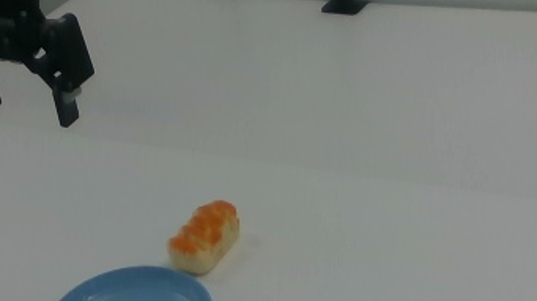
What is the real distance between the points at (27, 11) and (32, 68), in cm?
5.0
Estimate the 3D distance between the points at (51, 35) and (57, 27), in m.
0.009
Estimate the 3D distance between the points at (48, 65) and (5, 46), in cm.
3.9
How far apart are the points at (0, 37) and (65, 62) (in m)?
0.062
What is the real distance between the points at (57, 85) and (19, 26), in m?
0.060
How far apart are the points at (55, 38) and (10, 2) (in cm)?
4.7
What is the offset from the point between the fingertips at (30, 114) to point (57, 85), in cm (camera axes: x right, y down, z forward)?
3.4, -1.9, -5.8
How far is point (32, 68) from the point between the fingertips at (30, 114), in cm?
7.2
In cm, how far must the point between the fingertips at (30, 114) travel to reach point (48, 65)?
7.5
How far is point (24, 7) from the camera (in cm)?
80.2
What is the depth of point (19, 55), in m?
0.828
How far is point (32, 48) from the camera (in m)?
0.827
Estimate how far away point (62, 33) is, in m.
0.800
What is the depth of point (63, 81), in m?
0.834
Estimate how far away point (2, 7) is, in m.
0.791
